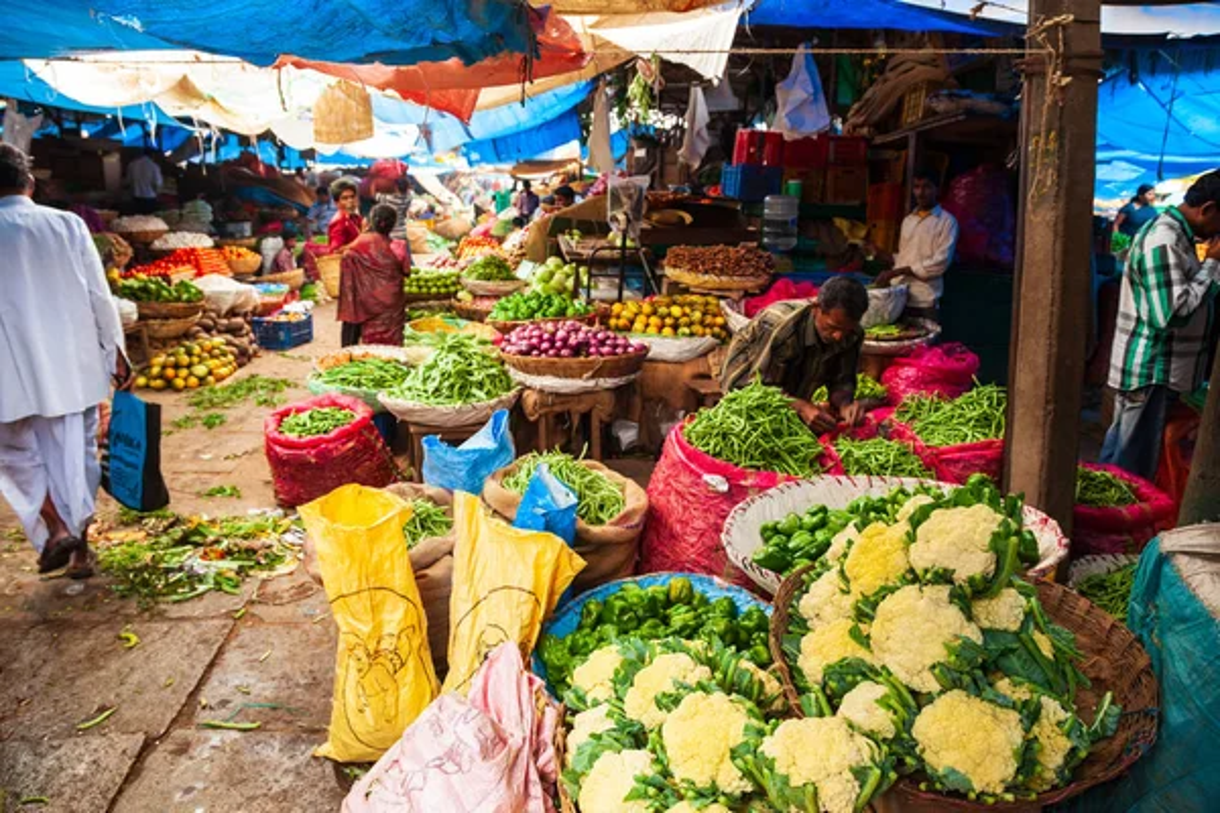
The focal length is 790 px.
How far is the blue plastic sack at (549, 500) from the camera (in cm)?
302.3
